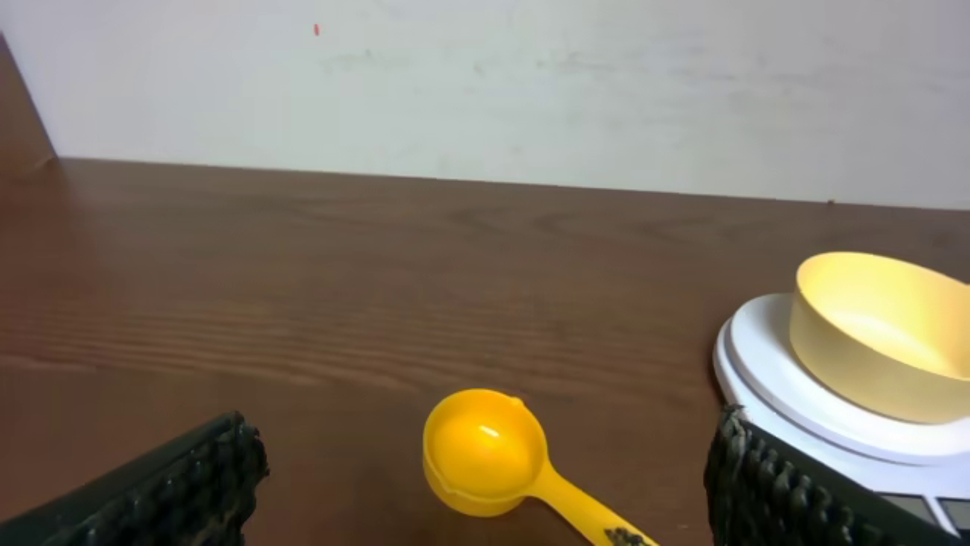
> What move in the plane at right angles to the fingers makes the tool tip face the scale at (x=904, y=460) head-on, in millimeters? No need to be exact.
right 221 mm; down 132 mm
> gripper pushed 50 mm where it points... still short of the yellow scoop at (x=490, y=469)?
yes
> how far the pale-yellow bowl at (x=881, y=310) from gripper fingers
(Unit: millimeters) No need to be exact.
344 mm
> With depth held fixed, what translation aligns the gripper with the yellow scoop at (x=490, y=469), in millimeters? No need to be exact.
right 1 mm; down 139 mm
> Along the gripper's axis, how far is the scale ahead of the jaws, in millimeters? No need to be exact.
119 mm
